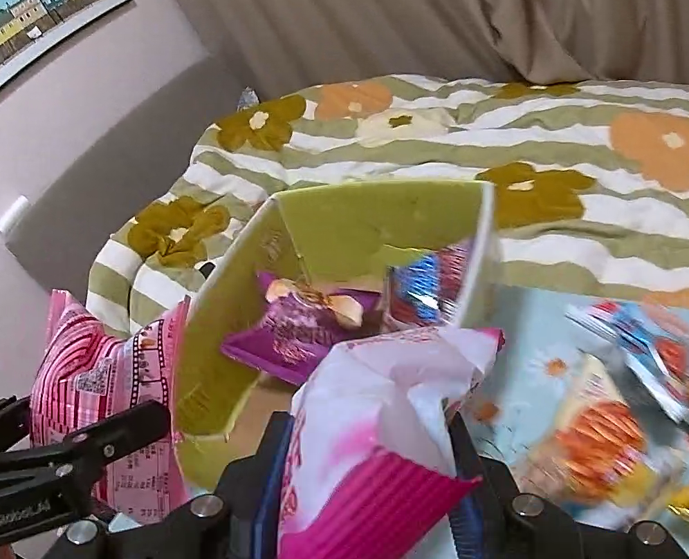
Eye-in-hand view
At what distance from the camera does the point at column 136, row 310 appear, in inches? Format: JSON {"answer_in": 39.6}
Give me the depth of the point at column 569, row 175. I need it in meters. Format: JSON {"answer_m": 0.735}
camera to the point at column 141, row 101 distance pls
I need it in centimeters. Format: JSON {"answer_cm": 133.8}
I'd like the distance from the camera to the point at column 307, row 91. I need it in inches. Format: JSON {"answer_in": 51.7}
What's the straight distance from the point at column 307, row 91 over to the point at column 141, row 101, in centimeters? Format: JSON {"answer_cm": 62.1}
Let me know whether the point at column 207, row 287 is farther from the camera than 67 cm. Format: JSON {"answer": false}
